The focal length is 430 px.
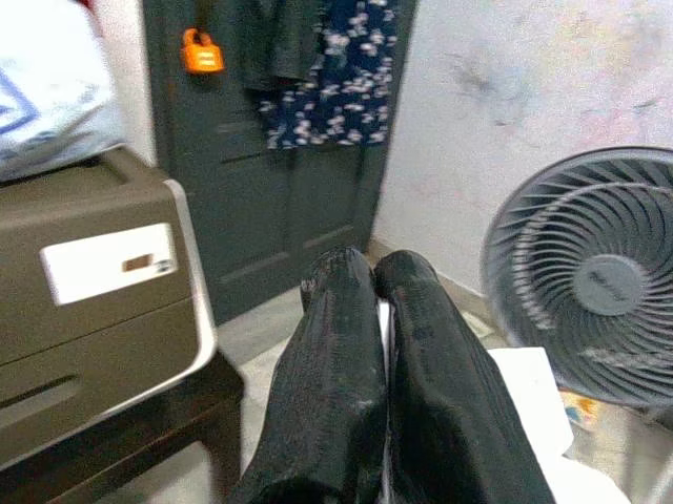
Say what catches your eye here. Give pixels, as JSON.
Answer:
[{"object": "thin white scrap", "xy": [526, 394]}]

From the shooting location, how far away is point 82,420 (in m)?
0.393

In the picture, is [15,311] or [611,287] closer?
[15,311]

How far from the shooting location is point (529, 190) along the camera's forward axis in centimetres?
45.9

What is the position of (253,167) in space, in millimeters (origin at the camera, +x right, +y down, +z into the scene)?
(-214, -210, 1096)

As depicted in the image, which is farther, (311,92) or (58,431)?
(311,92)

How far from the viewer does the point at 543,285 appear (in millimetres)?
481

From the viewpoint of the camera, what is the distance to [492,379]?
61 mm

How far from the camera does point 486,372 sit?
62 mm

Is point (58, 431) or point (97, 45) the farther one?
point (97, 45)

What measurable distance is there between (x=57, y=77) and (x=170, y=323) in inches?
10.54

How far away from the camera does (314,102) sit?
1.072 meters

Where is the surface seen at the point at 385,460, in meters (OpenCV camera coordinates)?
(0.008, 0.034, 0.067)

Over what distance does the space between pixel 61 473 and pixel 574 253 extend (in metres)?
0.590

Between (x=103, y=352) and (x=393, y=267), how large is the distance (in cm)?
38.9

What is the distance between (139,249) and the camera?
1.292 feet

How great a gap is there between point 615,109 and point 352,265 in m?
1.216

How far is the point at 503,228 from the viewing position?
483 mm
